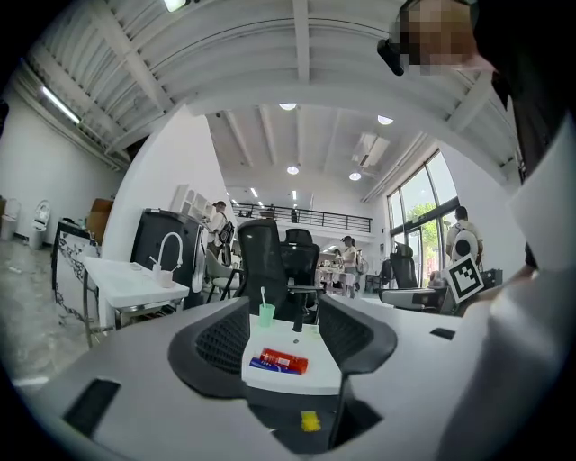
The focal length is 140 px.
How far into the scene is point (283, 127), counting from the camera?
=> Close to 488.1 cm.
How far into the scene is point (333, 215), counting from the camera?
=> Close to 631.9 cm.
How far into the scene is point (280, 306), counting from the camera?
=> Close to 63.9 cm.
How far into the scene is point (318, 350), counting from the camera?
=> Close to 39.7 cm.
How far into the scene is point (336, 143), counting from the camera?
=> Close to 490.7 cm.
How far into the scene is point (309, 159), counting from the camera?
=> Close to 622.3 cm.
